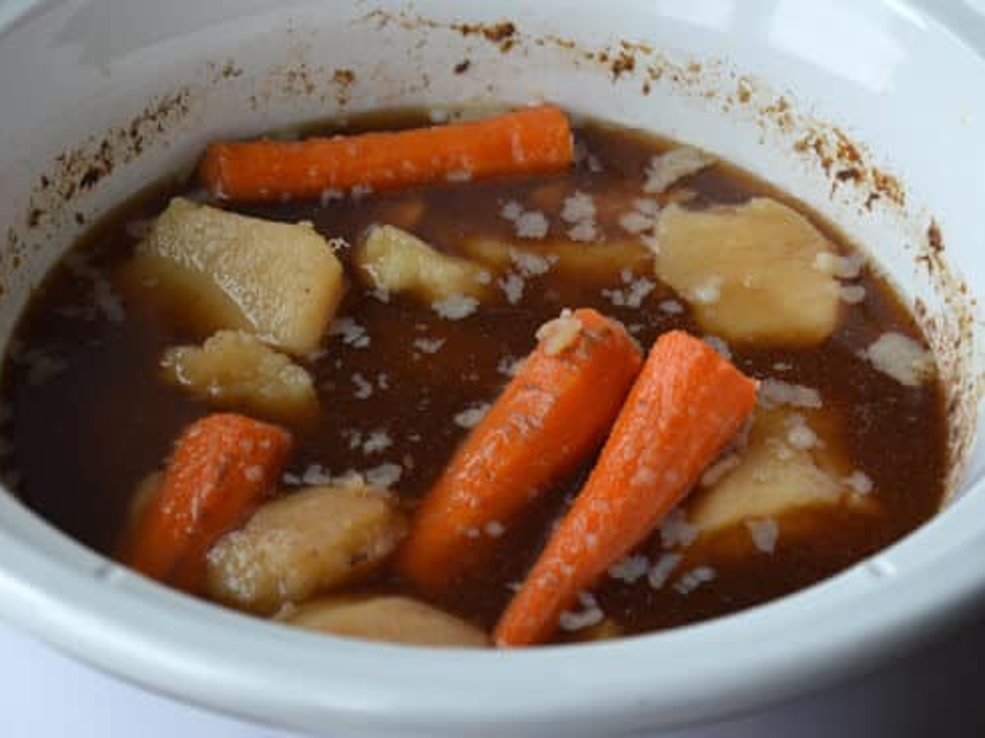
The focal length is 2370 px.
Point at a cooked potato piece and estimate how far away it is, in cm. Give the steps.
Pixel: (241, 273)
Opposite edges: (141, 243), (338, 303)
Size in pixels = √((338 − 141)² + (303 − 243)²) = 206 px
Actual size ≈ 5.6 cm
Depth = focal length × actual size / size in pixels = 2370 × 5.6 / 206 = 64.4 cm
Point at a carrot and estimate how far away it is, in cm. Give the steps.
Pixel: (390, 159)
Opposite edges: (201, 175), (570, 139)
Size in pixels = √((570 − 201)² + (175 − 139)²) = 371 px
Actual size ≈ 11.0 cm
Depth = focal length × actual size / size in pixels = 2370 × 11.0 / 371 = 70.3 cm
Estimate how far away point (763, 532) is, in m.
0.585
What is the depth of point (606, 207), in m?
0.692
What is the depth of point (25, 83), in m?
0.651
